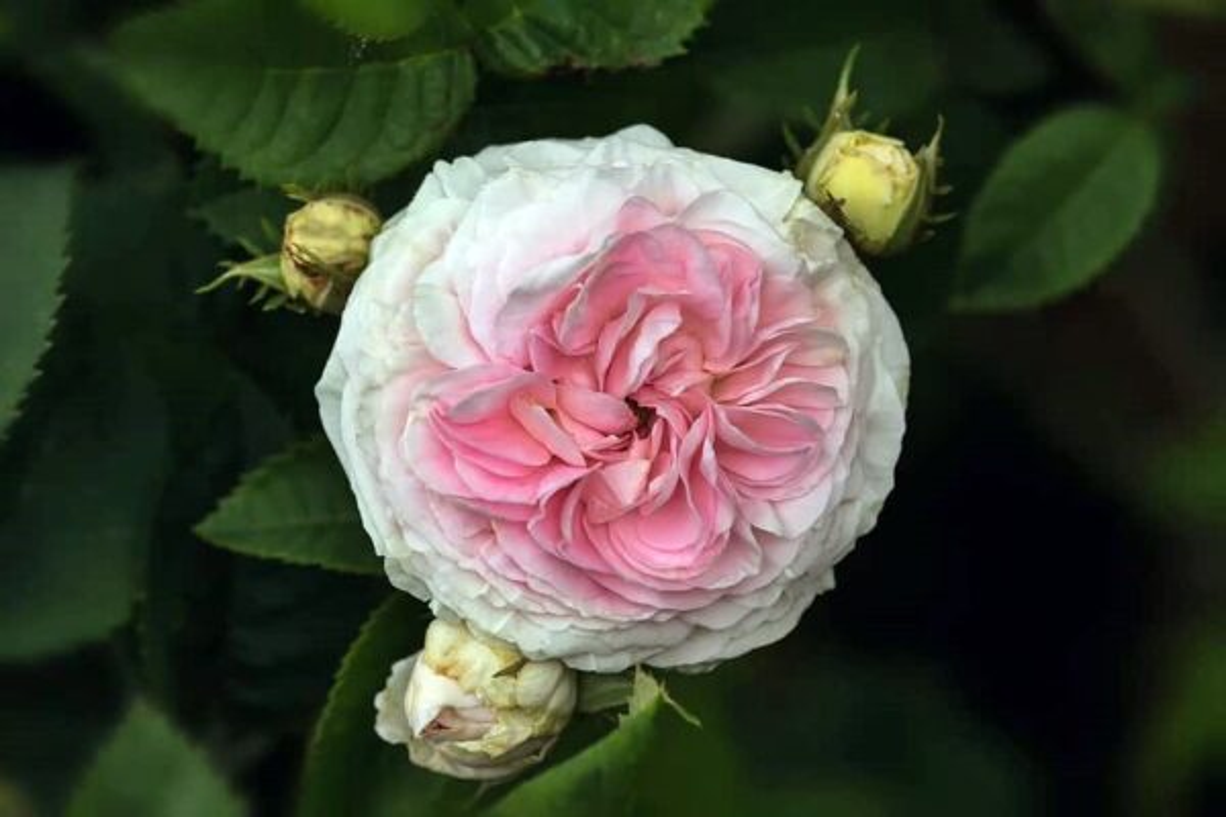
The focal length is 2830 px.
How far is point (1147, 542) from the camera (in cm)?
56.4
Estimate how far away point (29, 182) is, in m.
0.429
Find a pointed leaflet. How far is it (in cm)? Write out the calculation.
Pixel: (1057, 209)
Endpoints: (961, 307), (1141, 123)
Size in the image = sqrt((1141 - 961)**2 + (307 - 123)**2) = 257 px
Actual size ~ 4.1 cm
Distance from the camera = focal length * actual size / size in the image = 2830 * 4.1 / 257 = 45.1 cm
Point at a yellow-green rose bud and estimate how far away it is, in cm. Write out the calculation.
Pixel: (475, 705)
Endpoints: (374, 699), (573, 711)
Size in the image = sqrt((573 - 374)**2 + (711 - 699)**2) = 199 px
Actual size ~ 2.6 cm
Distance from the camera = focal length * actual size / size in the image = 2830 * 2.6 / 199 = 37.0 cm
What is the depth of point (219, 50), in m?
0.391
